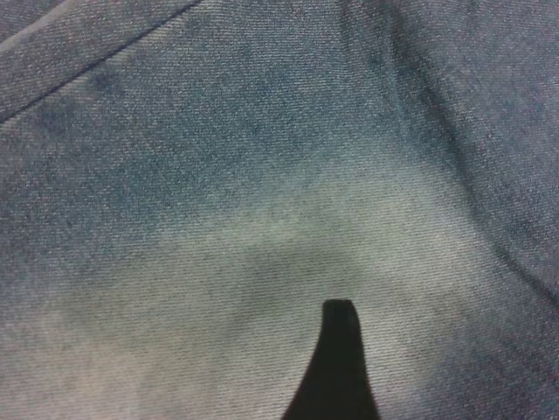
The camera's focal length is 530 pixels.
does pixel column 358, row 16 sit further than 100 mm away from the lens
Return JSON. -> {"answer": true}
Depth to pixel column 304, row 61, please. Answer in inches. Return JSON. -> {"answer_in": 7.1}
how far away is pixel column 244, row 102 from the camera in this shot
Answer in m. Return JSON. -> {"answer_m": 0.174}
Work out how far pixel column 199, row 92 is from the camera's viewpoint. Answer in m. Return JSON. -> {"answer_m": 0.173}
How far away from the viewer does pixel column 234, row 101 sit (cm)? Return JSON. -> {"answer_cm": 17.4}
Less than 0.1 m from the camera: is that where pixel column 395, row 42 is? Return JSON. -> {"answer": false}
